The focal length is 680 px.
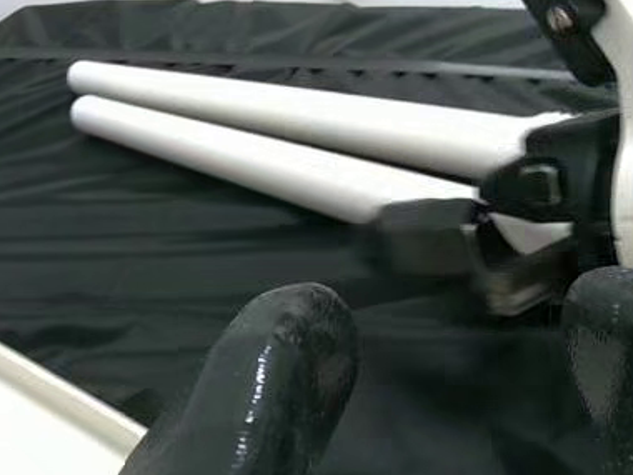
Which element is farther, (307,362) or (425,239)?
(425,239)

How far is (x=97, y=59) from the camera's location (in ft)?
1.991

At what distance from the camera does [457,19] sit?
1.787ft

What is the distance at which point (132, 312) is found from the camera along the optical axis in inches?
14.20

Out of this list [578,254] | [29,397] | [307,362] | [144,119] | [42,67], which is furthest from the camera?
[42,67]

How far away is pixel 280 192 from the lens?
378 millimetres

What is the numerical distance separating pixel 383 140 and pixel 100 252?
184mm

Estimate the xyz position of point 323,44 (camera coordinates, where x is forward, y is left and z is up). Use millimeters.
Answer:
(566, -7, 160)

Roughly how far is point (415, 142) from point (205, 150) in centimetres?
15.0

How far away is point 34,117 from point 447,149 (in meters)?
0.403

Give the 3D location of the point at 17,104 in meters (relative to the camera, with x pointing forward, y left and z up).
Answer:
(0.579, 0.239, 0.107)

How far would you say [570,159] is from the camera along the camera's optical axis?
8.07 inches

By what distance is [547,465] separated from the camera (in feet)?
0.789

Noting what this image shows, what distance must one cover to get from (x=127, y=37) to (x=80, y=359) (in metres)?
0.375

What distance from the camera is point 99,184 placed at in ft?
1.547

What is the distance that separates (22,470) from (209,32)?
1.373ft

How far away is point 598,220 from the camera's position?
196mm

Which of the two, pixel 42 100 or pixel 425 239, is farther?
pixel 42 100

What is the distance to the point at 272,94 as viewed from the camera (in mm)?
399

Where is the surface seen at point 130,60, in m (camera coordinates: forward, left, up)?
(0.595, 0.155, 0.149)

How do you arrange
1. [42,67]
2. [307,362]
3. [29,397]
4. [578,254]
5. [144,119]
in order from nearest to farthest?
[307,362] → [578,254] → [29,397] → [144,119] → [42,67]

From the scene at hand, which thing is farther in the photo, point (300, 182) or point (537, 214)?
point (300, 182)
